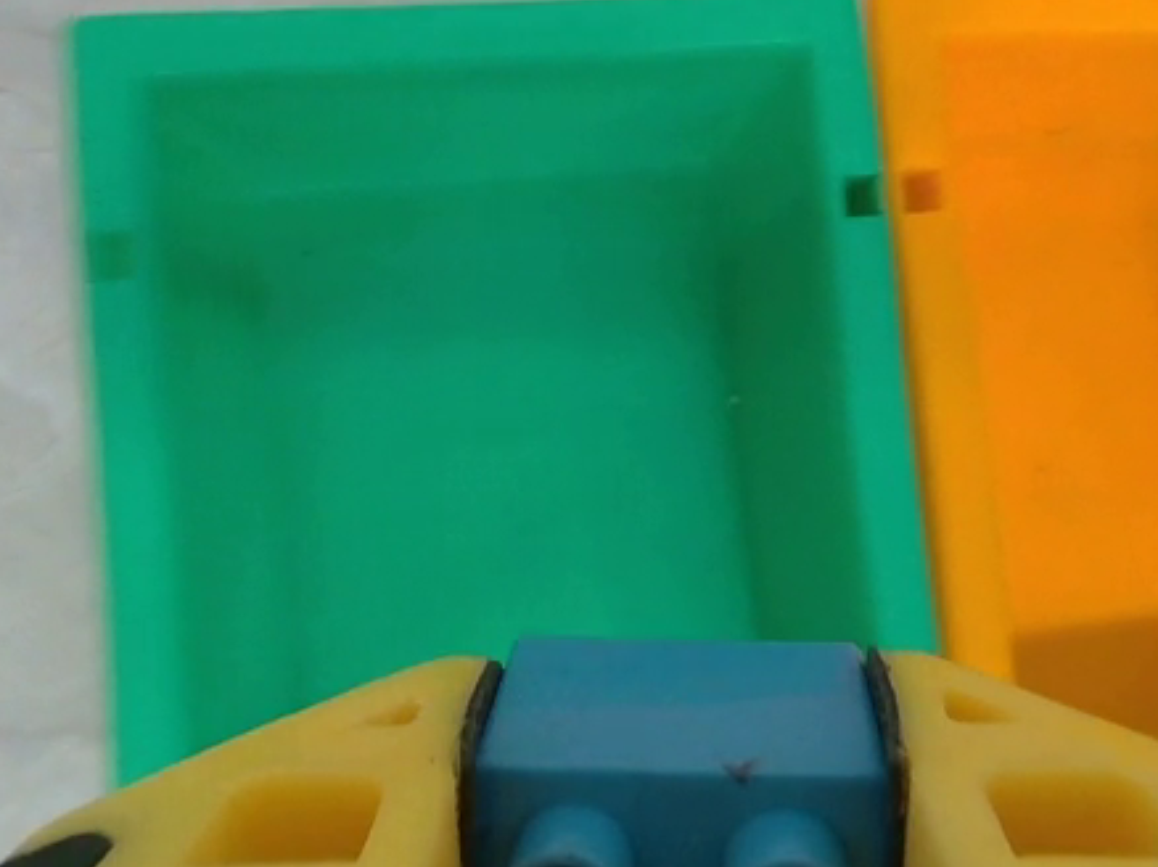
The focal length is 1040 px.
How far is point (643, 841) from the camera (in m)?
0.070
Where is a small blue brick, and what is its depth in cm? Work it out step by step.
Location: (678, 799)
Edges: (466, 798), (892, 798)
Apparent size = 892 − 466 = 426 px
Actual size ≈ 2.8 cm
Distance = focal length × actual size ÷ apparent size = 1040 × 2.8 ÷ 426 = 6.8 cm
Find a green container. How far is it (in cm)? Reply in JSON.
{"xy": [495, 315], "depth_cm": 22.8}
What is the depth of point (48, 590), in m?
0.211
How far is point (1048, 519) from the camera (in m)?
0.244
